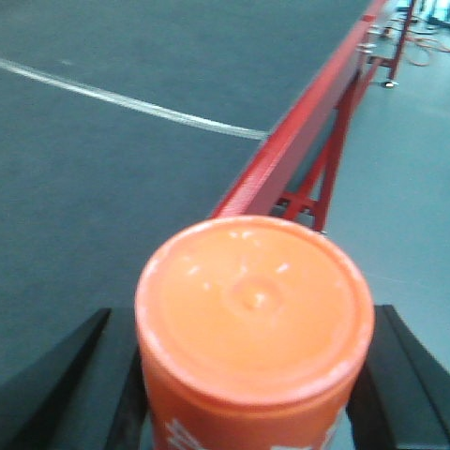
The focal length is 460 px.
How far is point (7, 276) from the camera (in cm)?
49.5
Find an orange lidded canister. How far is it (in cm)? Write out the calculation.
Position in the image: (255, 299)
Edges: (136, 332), (373, 332)
Span in pixels = 373 − 136 = 237 px
True span ≈ 4.6 cm
Depth = focal length × true span / span in pixels = 460 × 4.6 / 237 = 8.9 cm
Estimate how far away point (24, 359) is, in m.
0.41
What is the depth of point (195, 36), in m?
1.00
